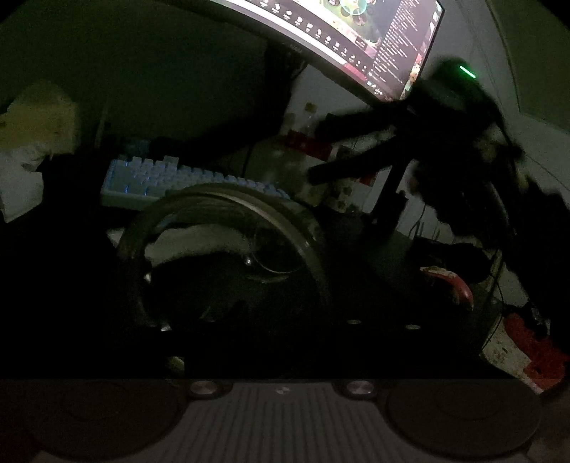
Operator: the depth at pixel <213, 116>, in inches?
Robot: roughly 19.6 in
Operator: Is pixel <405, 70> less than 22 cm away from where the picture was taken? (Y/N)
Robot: N
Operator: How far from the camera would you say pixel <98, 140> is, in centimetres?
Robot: roughly 31.2 cm
